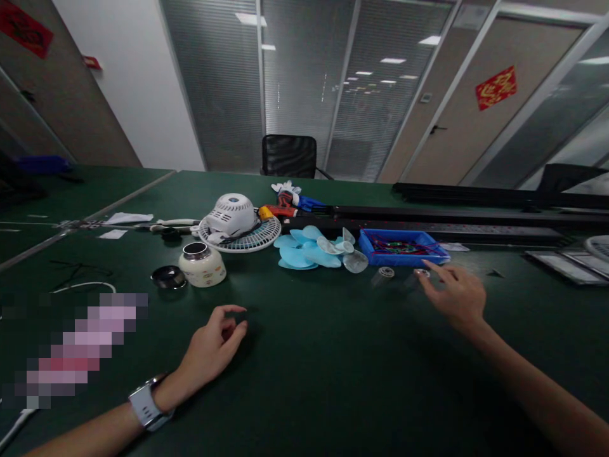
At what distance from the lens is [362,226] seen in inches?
22.81

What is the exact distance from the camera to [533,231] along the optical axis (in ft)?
2.151

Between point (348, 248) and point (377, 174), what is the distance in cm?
305.2

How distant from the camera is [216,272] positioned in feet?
1.265

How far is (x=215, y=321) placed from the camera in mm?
289

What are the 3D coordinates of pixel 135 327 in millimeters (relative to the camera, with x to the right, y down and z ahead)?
(-292, 229, 336)

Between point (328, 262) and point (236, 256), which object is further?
point (236, 256)

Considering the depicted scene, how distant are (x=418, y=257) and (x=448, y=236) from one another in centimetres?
20.3

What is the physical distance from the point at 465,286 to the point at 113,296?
0.576 meters

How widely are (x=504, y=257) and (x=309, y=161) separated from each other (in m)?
1.517

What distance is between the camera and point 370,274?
0.480 m

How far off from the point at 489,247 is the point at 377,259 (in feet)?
1.356

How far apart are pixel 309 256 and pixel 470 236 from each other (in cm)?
52.9

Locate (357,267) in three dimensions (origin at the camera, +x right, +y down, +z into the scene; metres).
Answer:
(0.130, 0.128, 0.488)

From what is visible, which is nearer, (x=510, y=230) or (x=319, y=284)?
(x=319, y=284)

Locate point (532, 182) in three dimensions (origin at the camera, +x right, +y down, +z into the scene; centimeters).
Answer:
(334.5, -88.9, 297.5)

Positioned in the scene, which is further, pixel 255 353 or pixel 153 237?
pixel 153 237

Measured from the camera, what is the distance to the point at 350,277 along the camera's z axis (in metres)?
0.468

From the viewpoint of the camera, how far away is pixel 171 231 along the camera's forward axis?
20.31 inches

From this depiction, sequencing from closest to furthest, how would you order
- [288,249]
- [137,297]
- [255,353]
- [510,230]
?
[255,353], [137,297], [288,249], [510,230]

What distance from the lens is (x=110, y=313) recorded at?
0.319 m

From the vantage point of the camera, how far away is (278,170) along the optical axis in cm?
163.2

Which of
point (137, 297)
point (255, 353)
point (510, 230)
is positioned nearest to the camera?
point (255, 353)
